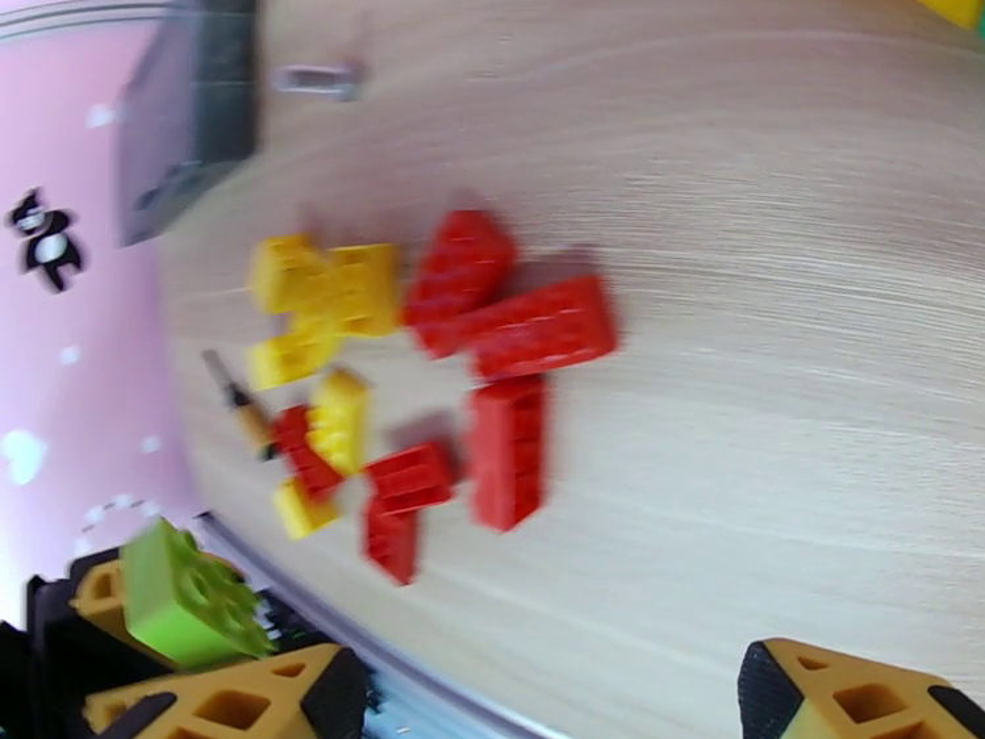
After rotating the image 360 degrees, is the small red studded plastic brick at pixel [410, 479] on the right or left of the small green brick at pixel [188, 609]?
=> right
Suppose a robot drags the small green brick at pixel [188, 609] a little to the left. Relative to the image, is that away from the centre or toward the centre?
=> away from the centre
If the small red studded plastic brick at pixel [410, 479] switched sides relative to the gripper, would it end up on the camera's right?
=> yes
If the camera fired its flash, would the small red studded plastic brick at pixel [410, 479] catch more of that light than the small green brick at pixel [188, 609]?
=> no
